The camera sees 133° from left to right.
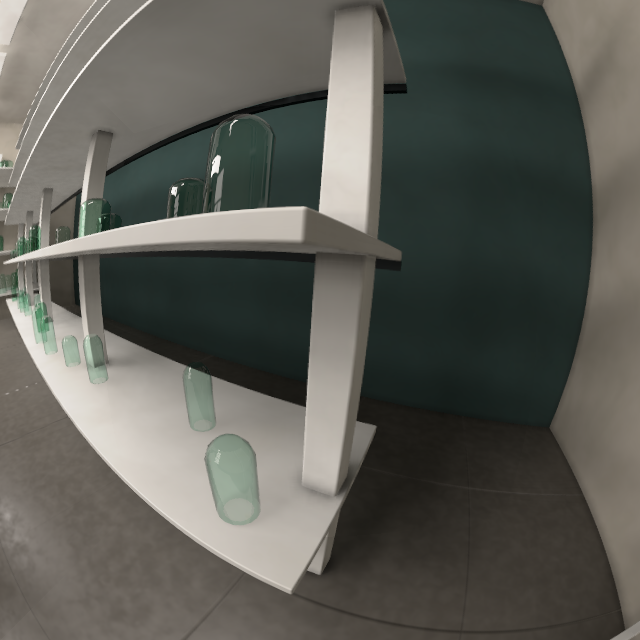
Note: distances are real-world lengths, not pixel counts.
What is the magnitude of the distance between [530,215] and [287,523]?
157.1 centimetres

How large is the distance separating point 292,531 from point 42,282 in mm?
1968

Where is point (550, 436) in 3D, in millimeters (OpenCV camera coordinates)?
(1300, 657, 1072)

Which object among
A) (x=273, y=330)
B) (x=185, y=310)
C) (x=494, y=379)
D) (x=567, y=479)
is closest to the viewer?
(x=567, y=479)

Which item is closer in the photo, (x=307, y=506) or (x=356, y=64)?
(x=356, y=64)

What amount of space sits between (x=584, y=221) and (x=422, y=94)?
112.6cm

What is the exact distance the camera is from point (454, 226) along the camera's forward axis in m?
1.225

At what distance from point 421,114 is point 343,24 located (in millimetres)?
1206

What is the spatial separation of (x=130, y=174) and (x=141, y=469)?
3049mm

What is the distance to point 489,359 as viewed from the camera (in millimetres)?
1268

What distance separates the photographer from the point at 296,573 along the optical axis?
27.2 cm

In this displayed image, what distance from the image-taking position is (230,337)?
6.296 feet

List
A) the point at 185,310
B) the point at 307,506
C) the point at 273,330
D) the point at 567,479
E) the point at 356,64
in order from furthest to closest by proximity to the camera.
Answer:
1. the point at 185,310
2. the point at 273,330
3. the point at 567,479
4. the point at 307,506
5. the point at 356,64

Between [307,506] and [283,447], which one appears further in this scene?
[283,447]

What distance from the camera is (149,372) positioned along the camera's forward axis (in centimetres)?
83.3

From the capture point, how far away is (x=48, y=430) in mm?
791

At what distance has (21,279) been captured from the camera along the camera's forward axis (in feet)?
6.054

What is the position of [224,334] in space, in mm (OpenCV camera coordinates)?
(-700, 106, 1938)

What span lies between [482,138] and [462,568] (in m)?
1.825

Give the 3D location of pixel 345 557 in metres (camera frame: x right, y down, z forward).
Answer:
(0.073, 0.683, 0.585)

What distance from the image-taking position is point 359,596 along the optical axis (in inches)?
17.80

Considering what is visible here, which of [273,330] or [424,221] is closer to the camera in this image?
[424,221]

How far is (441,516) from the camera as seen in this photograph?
0.717 meters
